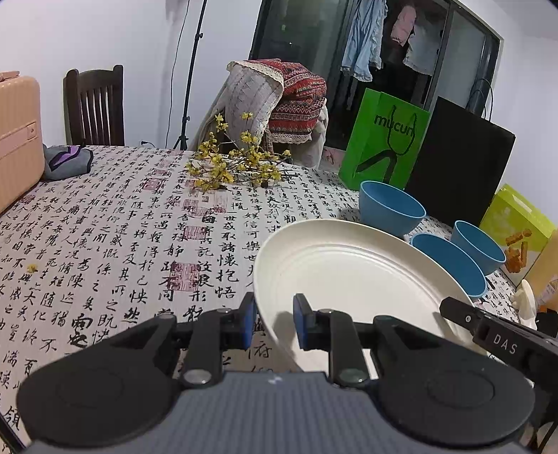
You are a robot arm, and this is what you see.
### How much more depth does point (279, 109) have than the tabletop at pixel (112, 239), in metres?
Around 0.774 m.

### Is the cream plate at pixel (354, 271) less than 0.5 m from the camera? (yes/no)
Yes.

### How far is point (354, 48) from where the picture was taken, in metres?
Around 2.226 m.

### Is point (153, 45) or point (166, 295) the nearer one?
Point (166, 295).

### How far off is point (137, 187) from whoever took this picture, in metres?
Around 0.475 m.

